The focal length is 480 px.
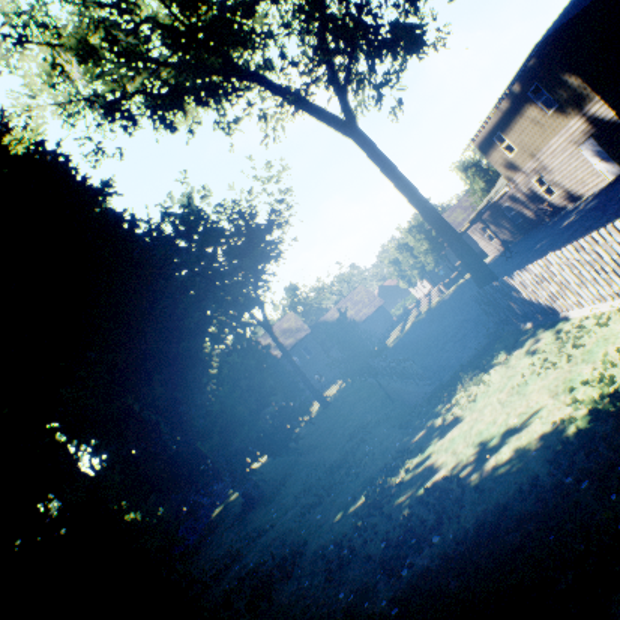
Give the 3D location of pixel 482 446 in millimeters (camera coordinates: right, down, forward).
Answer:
(2667, 2088, 7275)

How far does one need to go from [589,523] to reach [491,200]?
1222 inches

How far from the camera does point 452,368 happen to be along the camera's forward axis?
44.5 feet

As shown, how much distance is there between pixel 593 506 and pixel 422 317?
120 ft

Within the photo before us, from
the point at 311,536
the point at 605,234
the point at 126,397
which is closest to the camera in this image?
the point at 605,234

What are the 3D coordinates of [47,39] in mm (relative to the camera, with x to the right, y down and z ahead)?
(-11513, -12040, 22097)

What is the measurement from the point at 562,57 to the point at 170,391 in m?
23.4

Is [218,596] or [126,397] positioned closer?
[218,596]

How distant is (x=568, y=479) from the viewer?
471 centimetres

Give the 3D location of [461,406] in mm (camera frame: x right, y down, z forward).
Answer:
(3138, 1962, 9729)

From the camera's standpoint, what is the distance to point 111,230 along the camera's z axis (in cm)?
2472

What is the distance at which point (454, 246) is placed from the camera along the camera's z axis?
18.6m

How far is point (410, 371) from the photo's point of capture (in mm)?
14664

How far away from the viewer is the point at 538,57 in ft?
67.1

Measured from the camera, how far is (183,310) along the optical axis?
85.8 ft

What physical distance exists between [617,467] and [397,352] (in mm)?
26984

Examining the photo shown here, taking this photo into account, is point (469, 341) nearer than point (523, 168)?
Yes

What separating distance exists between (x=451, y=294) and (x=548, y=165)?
14151 mm

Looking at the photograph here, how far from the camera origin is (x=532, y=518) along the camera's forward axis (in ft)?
15.5

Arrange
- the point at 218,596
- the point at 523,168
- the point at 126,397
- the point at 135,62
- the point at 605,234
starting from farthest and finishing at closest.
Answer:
the point at 523,168, the point at 126,397, the point at 135,62, the point at 218,596, the point at 605,234

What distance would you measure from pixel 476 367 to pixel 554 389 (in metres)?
4.71

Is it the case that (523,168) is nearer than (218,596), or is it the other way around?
(218,596)

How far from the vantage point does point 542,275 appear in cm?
906
